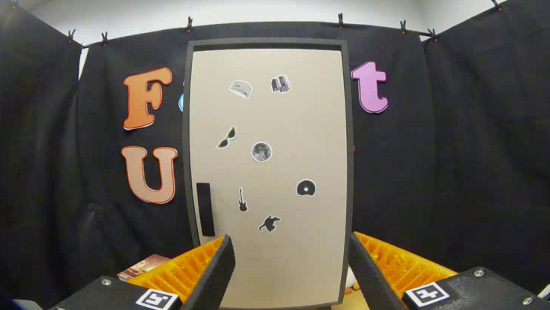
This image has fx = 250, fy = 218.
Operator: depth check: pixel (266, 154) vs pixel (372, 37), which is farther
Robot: pixel (372, 37)
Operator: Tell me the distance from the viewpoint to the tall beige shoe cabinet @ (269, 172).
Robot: around 0.543 m
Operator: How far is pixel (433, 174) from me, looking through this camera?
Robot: around 1.063 m
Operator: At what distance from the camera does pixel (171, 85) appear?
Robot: around 1.029 m
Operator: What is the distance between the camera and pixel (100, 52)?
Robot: around 1.014 m
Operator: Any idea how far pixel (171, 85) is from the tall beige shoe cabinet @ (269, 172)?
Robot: around 0.790 m
